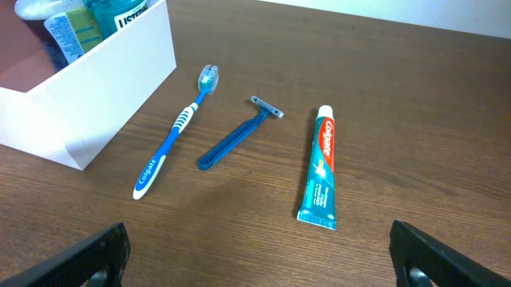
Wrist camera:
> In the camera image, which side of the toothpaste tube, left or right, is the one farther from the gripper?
right
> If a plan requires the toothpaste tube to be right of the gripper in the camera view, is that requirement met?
yes
